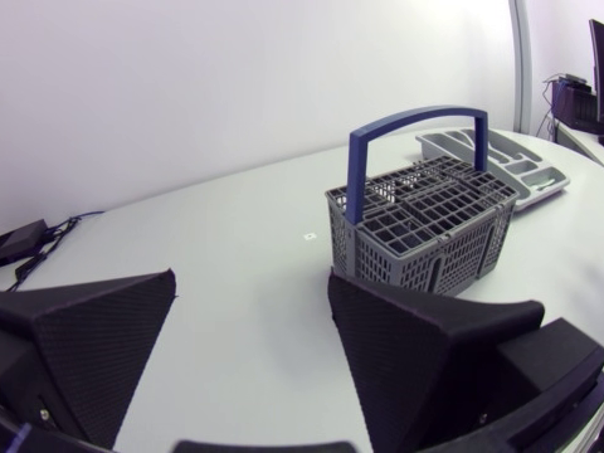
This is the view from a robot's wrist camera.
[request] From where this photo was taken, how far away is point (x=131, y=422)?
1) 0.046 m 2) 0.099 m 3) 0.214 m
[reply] 3
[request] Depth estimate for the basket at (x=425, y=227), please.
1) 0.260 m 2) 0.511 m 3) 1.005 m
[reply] 1
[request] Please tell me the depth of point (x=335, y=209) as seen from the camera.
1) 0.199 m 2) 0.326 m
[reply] 2
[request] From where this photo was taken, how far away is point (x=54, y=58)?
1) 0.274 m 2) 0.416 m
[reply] 2
